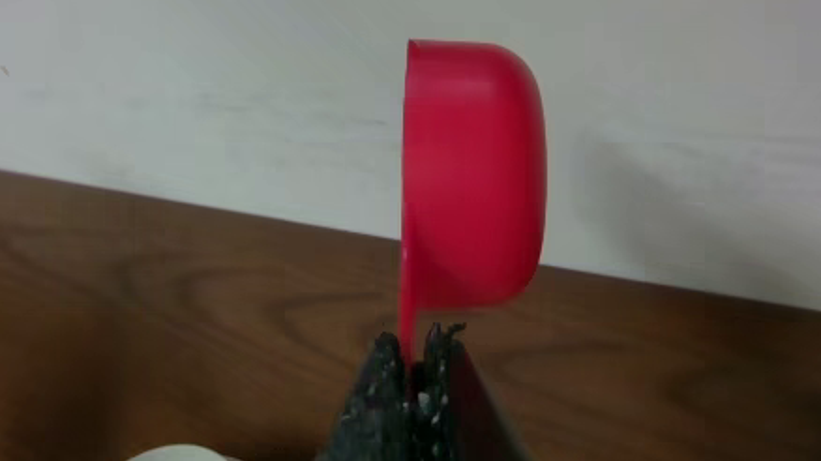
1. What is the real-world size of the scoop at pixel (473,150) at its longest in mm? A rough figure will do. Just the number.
46
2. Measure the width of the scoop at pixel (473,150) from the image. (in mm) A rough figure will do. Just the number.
24
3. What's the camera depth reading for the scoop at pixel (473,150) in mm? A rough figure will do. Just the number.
99
